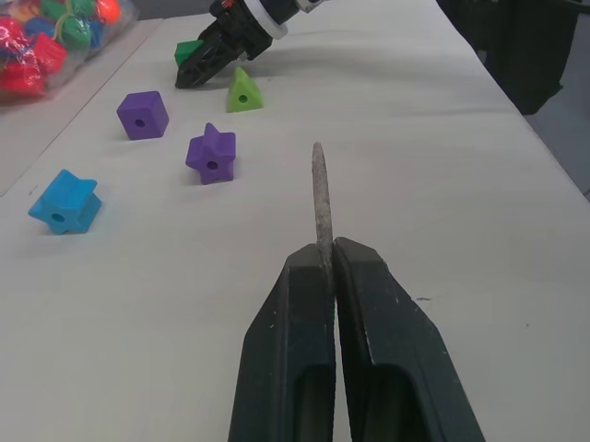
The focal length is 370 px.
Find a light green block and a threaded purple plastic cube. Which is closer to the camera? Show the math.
Light green block: at (244, 97), depth ≈ 32.0 cm
Threaded purple plastic cube: at (212, 151), depth ≈ 23.8 cm
Comparison: 23.8 < 32.0
Answer: threaded purple plastic cube
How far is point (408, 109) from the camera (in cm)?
29.6
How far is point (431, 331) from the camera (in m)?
0.064
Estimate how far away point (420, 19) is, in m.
0.438
